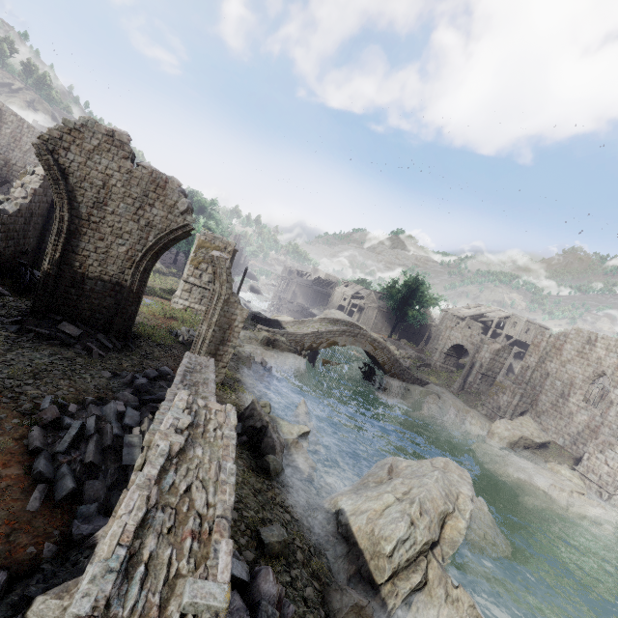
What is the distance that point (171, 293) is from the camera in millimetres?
25750

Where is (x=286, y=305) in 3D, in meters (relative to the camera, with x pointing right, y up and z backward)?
(-5.78, 0.86, -78.69)

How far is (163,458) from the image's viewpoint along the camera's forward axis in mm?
2896

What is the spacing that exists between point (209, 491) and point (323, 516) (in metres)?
8.23

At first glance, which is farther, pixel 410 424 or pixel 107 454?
pixel 410 424

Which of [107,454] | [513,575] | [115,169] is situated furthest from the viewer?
[513,575]

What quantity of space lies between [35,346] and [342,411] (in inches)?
713

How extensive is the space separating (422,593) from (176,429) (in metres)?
8.80

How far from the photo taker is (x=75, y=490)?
5543mm

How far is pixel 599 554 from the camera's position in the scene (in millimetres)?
15242

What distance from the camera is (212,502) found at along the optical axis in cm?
272

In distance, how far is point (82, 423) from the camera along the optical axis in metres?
6.70

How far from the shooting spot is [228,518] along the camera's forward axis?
8.45ft

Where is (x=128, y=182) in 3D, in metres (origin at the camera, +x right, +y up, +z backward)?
(-6.61, 4.66, -11.34)

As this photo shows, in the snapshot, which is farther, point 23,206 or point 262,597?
point 23,206

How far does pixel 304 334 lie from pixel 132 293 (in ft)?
57.7

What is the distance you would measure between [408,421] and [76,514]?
24.0m

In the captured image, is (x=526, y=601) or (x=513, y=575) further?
(x=513, y=575)

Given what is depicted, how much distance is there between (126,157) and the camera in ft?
36.5

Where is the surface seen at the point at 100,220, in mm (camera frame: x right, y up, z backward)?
(-7671, 3257, -11391)

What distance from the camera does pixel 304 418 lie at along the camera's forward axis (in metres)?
16.5

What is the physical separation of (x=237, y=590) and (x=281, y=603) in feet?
2.94

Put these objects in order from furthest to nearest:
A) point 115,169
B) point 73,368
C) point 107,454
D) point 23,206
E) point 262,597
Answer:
1. point 23,206
2. point 115,169
3. point 73,368
4. point 107,454
5. point 262,597
